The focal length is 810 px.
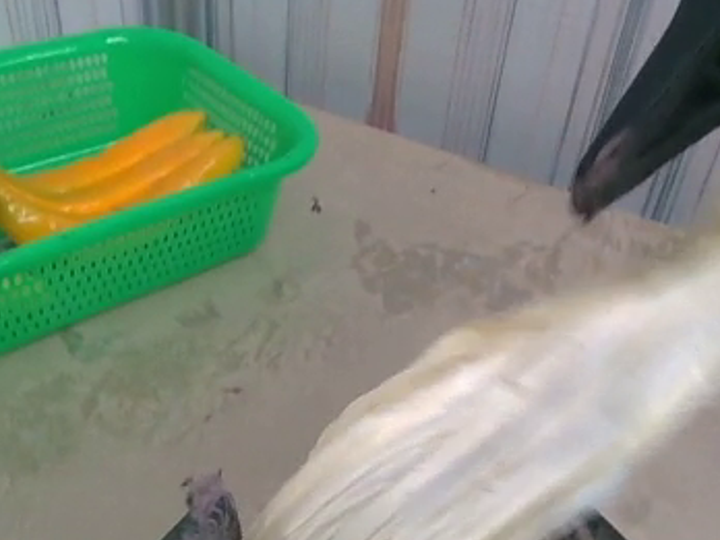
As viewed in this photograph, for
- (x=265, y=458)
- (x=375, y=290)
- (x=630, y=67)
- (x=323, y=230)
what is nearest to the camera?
(x=265, y=458)

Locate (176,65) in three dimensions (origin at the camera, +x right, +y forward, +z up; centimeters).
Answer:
(-15.7, 69.1, 17.6)

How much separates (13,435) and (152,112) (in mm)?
341

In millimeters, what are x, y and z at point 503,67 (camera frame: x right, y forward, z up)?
(138, 768, 195)

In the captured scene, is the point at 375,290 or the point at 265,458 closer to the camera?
the point at 265,458

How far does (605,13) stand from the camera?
69.9cm

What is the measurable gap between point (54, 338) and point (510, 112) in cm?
47.6

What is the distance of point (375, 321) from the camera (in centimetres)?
57.8

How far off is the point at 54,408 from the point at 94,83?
321mm

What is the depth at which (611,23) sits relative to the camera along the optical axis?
2.298 ft

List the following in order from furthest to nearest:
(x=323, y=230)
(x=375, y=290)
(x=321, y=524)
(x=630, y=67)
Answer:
(x=630, y=67) > (x=323, y=230) > (x=375, y=290) > (x=321, y=524)

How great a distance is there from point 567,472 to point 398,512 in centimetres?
1.9

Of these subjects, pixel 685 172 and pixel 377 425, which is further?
pixel 685 172

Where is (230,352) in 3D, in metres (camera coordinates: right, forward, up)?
(-0.086, 0.542, -0.055)

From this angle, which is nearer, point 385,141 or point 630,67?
point 630,67

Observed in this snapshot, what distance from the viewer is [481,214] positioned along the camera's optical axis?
0.70 m

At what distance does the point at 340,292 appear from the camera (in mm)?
600

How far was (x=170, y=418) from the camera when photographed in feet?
1.62

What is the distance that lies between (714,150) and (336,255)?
367 mm

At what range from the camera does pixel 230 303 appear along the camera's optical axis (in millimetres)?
579

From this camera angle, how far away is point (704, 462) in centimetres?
50.2

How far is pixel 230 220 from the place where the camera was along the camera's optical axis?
57.0 cm

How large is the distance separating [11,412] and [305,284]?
21.8cm
